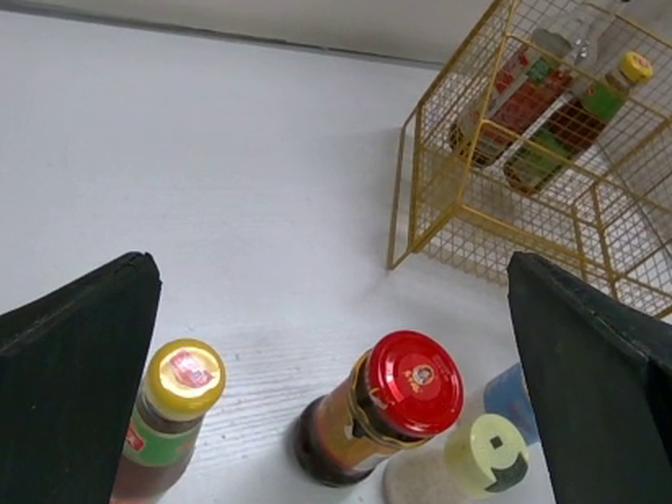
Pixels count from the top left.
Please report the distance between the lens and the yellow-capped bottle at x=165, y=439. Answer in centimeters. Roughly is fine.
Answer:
That's 29 cm.
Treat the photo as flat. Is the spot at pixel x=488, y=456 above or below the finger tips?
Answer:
In the photo, the spot at pixel x=488, y=456 is below the finger tips.
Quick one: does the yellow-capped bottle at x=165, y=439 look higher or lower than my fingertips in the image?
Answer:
The yellow-capped bottle at x=165, y=439 is lower in the image.
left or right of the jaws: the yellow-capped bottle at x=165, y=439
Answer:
Left, no doubt.
